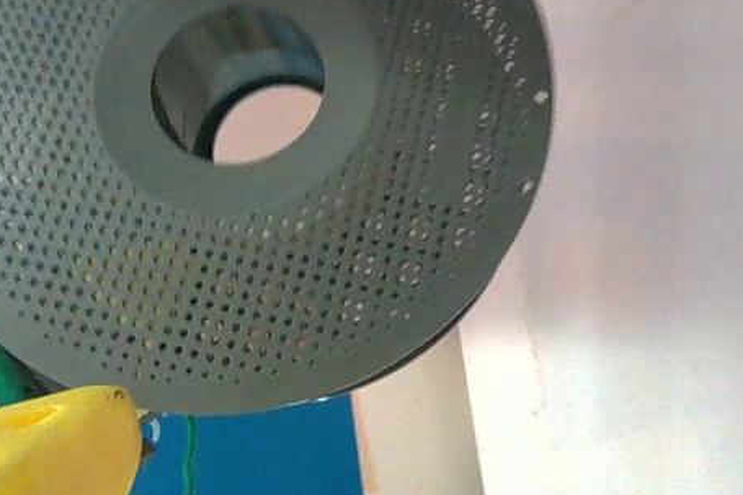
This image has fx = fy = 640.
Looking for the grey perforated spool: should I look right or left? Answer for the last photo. left
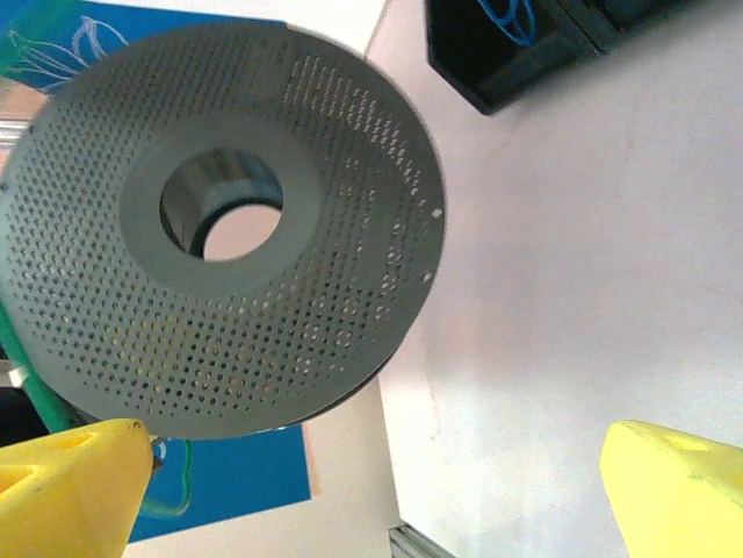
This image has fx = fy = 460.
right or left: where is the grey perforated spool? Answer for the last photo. left
